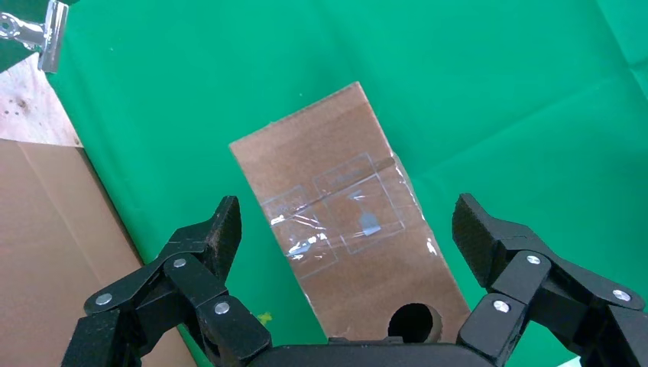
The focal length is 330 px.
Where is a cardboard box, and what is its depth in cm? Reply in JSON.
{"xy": [322, 167], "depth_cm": 12.2}
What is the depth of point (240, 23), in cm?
34.0
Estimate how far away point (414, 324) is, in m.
0.13
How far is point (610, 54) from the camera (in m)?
0.35
